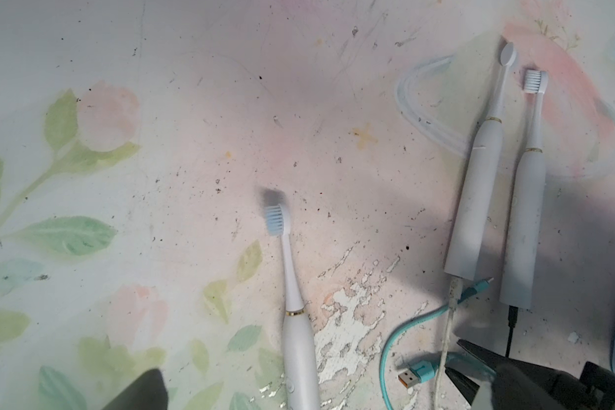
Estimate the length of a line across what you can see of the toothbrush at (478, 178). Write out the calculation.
True span ≈ 21.6 cm
Edges: (458, 277), (506, 44)
Span in pixels = √((506 − 458)² + (277 − 44)²) = 238 px
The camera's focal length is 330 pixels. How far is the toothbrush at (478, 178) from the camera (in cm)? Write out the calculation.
Distance from the camera = focal length × true span ÷ span in pixels = 330 × 21.6 ÷ 238 = 29.9 cm
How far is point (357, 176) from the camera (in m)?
0.279
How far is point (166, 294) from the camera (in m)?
0.238
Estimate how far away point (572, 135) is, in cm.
34.3
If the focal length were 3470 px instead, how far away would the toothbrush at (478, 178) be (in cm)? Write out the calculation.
Distance from the camera = focal length × true span ÷ span in pixels = 3470 × 21.6 ÷ 238 = 314.9 cm
